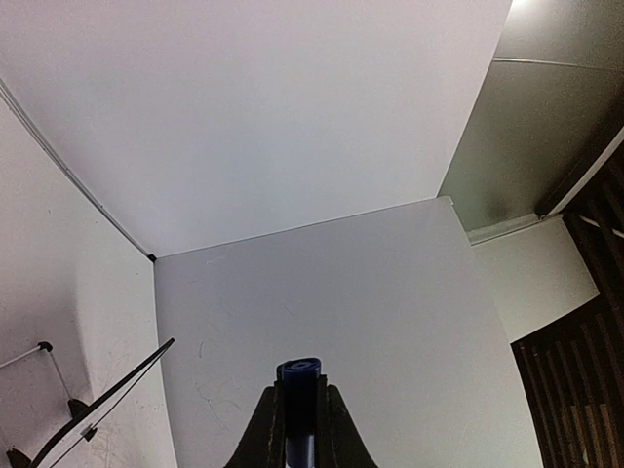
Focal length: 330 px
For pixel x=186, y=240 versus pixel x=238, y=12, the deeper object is pixel x=186, y=240.
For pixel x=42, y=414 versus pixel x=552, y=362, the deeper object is pixel x=552, y=362.
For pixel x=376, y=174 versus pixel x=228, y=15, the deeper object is pixel x=376, y=174.
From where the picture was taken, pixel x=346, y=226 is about 1001 mm away.
